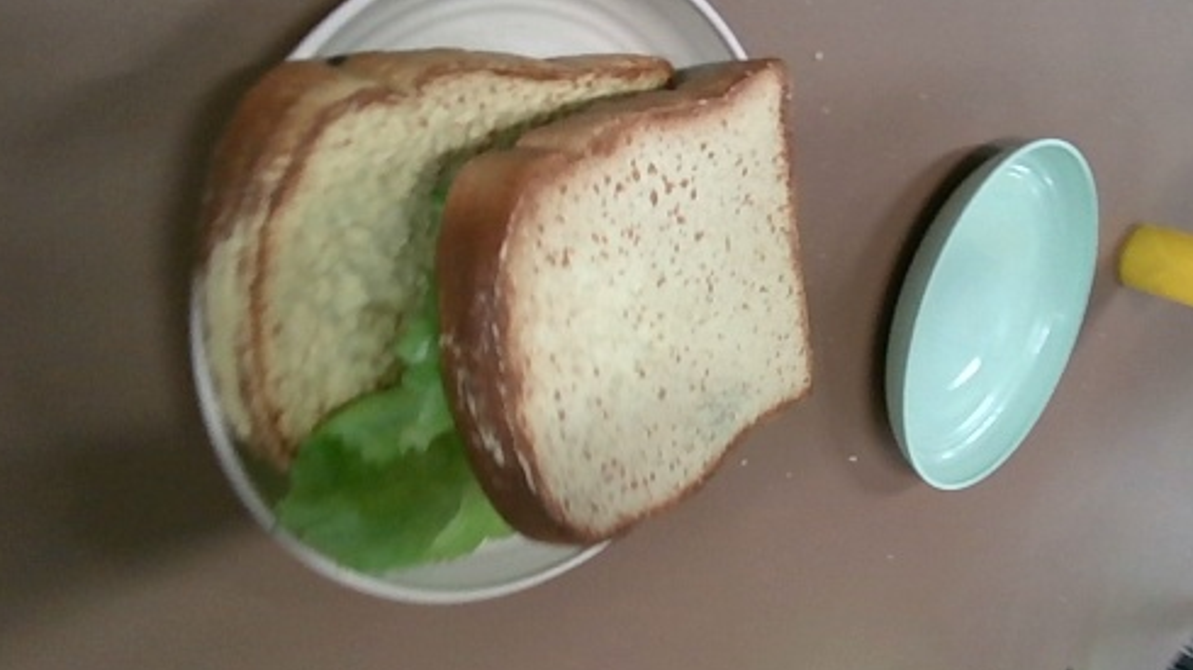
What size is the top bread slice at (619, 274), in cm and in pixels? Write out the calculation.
Physical span ≈ 11.3 cm
Edges: (605, 105), (640, 518)
Span in pixels = √((640 − 605)² + (518 − 105)²) = 414 px
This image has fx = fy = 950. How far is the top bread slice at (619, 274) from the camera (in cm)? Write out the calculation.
Depth = focal length × physical span / span in pixels = 950 × 11.3 / 414 = 25.9 cm
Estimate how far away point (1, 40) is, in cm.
19.3
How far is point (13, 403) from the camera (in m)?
0.214
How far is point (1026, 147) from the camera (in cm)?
48.5
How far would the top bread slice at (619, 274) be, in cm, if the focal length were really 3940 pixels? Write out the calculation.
Depth = focal length × physical span / span in pixels = 3940 × 11.3 / 414 = 107.5 cm
